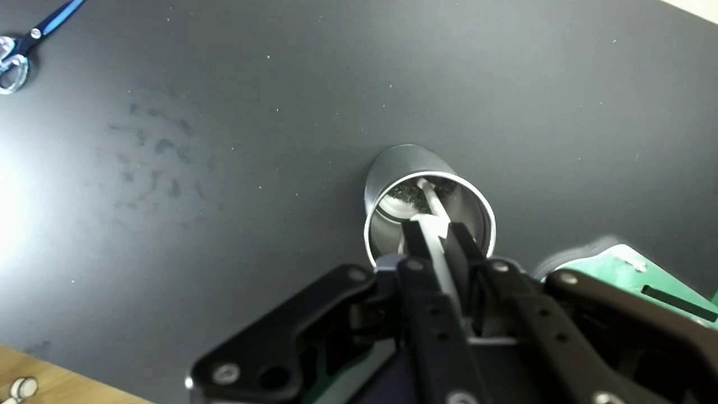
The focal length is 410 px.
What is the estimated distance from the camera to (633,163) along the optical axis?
1.563ft

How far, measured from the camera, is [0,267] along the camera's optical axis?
0.541 meters

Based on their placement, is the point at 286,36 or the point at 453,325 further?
the point at 286,36

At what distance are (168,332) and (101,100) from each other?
304 mm

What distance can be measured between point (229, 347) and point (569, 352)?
7.1cm

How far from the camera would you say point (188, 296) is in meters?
0.536

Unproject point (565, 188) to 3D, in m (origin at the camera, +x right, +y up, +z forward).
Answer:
(0.240, 0.018, 0.485)

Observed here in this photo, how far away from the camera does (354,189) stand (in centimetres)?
49.8

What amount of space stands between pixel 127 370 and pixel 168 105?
363 millimetres

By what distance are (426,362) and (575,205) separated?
477 millimetres

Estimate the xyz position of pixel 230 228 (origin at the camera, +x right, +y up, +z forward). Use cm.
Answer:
(-16.4, -3.1, 51.5)

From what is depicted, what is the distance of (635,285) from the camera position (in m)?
0.482

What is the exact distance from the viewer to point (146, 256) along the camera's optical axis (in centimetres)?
52.8

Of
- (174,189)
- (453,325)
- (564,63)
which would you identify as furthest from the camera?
(174,189)

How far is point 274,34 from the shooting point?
0.468 meters

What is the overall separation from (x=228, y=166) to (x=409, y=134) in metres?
0.222

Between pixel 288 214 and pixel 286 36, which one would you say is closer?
pixel 286 36

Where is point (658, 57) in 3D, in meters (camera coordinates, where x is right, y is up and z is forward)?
(0.327, 0.161, 0.454)

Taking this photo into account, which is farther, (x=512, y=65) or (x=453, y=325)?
(x=512, y=65)

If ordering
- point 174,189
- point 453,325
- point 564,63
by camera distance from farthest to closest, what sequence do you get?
point 174,189, point 564,63, point 453,325

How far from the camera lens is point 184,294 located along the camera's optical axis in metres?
0.535

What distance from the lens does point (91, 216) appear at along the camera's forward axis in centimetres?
52.1

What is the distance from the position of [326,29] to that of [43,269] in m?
0.477
